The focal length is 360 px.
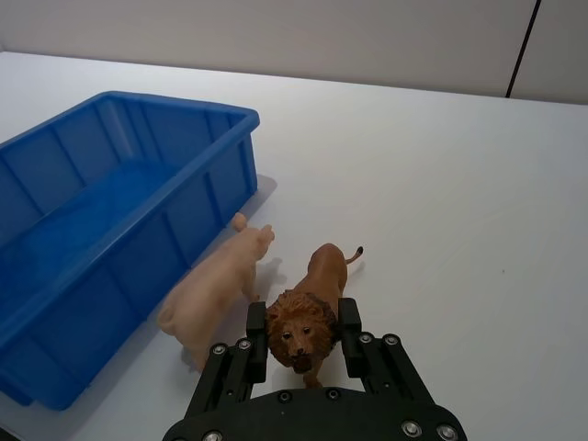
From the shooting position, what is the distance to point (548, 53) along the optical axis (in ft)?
1.31

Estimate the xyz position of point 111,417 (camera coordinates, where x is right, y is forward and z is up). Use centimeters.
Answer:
(-9.9, 19.6, -10.8)

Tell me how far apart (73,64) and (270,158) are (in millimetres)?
519

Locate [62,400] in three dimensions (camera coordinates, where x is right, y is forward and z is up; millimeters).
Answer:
(-125, 195, -97)

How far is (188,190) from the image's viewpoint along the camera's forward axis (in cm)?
24.3

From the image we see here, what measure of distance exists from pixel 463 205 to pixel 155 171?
0.29 m

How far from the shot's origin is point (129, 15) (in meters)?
0.59

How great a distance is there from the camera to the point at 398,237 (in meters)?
0.28

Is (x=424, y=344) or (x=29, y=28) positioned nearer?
(x=424, y=344)

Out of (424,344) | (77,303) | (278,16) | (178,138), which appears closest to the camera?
(77,303)

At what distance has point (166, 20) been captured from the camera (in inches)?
22.35

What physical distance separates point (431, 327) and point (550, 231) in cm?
13.2

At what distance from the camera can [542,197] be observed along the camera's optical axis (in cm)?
29.8

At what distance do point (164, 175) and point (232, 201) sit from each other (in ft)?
0.34

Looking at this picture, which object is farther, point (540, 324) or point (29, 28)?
point (29, 28)

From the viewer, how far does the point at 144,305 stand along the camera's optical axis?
236mm

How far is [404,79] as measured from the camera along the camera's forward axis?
1.581 feet
